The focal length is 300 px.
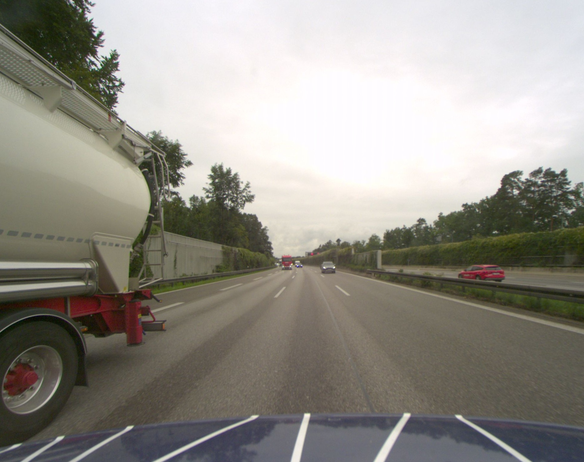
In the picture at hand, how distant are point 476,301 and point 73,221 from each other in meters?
11.8

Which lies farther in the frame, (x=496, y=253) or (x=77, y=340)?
(x=496, y=253)

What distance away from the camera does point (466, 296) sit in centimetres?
1181

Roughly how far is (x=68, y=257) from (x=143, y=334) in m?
2.11

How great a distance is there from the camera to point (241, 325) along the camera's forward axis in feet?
26.5

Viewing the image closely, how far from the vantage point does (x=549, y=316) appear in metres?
7.20

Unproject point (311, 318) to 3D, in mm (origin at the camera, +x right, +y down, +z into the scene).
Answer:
(617, 2664, 8621)

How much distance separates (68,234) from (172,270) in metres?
24.2

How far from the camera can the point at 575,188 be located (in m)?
73.5

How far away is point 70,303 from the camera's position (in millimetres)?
3332

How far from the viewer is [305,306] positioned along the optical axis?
11052mm

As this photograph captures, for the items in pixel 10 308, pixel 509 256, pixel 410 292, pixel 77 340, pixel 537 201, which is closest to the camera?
pixel 10 308

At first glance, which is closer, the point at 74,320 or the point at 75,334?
the point at 75,334

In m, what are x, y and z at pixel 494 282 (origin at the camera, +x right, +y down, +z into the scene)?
(15.18, 3.83, 20.89)

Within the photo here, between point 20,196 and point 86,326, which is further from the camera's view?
point 86,326

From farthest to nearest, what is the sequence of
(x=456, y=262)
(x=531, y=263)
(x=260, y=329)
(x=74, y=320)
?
(x=456, y=262)
(x=531, y=263)
(x=260, y=329)
(x=74, y=320)

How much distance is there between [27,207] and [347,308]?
9073 mm

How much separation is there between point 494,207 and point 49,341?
86.6 meters

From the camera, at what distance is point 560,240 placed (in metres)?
30.2

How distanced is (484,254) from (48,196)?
5145 cm

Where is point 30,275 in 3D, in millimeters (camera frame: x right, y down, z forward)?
(-2705, 478, 3199)

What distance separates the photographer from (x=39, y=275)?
3.30 m

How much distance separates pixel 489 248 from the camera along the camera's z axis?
4236 centimetres
